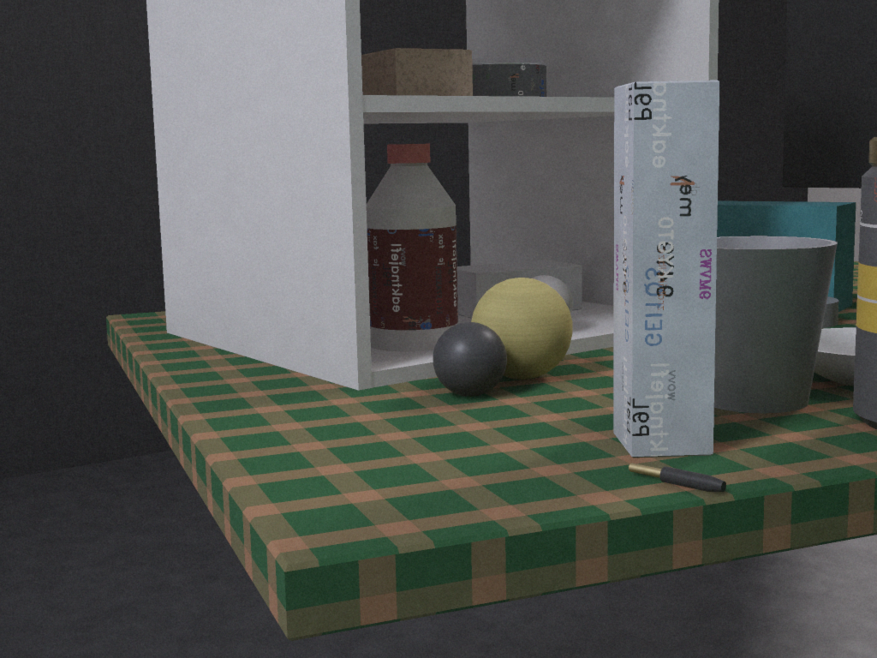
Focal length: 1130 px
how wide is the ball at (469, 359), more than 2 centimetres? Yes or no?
Yes.
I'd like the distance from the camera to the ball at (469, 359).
66.2 centimetres.
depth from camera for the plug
49.5 centimetres.
